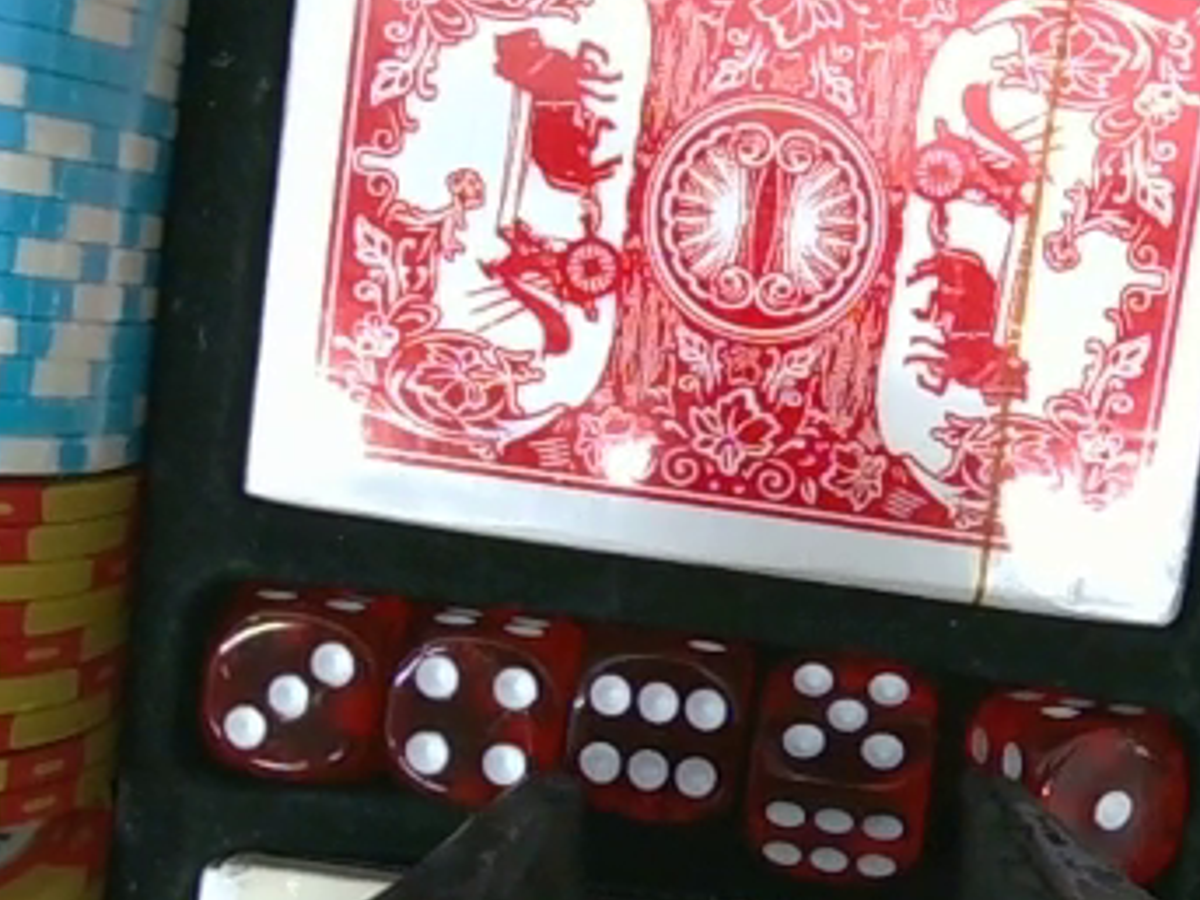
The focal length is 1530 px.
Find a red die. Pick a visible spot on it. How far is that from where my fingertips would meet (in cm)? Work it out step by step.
Where the fingertips would meet: at (771, 823), depth ≈ 14.8 cm
Red die: at (1086, 751), depth ≈ 14.9 cm
Forward = object depth − fingertip depth = 14.9 − 14.8 = 0.1 cm
Right of the fingertips ≈ 3.1 cm
Down from the fingertips ≈ -0.7 cm
Straight-line distance = √(forward² + right² + down²) = √(0.1² + 3.1² + (-0.7)²) = 3.2 cm
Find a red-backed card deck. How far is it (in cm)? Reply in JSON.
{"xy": [767, 145], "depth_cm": 14.0}
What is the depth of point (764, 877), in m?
0.153
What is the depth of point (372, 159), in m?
0.140
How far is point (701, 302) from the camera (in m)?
0.142
